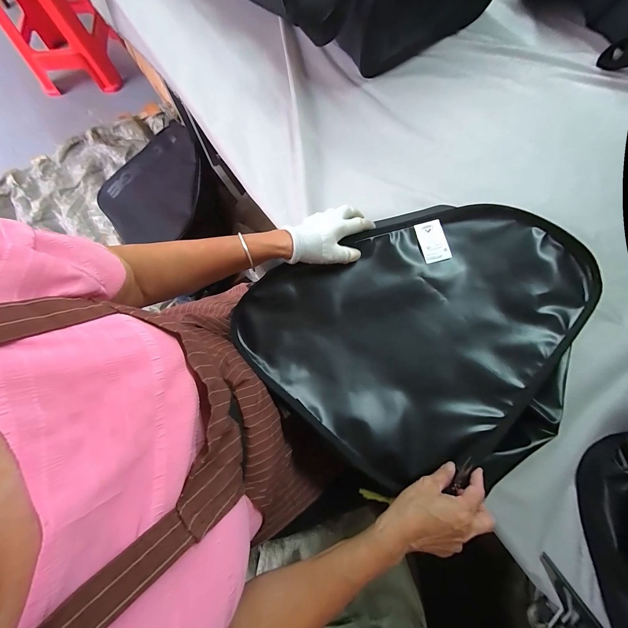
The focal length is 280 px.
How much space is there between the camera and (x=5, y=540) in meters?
0.123

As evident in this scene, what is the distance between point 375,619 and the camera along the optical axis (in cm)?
55.0

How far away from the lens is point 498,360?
1.324ft

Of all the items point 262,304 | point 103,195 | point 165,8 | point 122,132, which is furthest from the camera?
point 122,132

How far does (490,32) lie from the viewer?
0.628m

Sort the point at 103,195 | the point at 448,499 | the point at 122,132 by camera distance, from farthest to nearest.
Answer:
the point at 122,132, the point at 103,195, the point at 448,499

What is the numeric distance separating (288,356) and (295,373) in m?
0.028

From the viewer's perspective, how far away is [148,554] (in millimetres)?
161

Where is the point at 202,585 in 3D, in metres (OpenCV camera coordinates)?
(-0.071, 0.172, 0.177)

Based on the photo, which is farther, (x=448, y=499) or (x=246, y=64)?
(x=246, y=64)

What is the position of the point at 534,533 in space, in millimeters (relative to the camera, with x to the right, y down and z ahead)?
(314, 313, 397)

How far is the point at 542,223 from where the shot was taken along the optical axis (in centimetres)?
41.8

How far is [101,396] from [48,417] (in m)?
0.025

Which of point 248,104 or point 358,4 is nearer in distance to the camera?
point 358,4

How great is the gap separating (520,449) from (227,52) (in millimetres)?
918

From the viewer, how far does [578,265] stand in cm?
40.7

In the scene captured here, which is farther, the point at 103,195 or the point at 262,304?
the point at 103,195

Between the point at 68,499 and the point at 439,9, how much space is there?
89.6 cm

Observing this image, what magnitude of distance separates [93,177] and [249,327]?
140.1 cm

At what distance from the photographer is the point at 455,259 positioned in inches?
17.44

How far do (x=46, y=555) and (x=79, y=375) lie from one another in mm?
84

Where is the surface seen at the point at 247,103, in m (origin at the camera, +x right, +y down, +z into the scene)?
(-0.138, -0.435, 0.576)

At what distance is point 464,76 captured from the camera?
591 millimetres
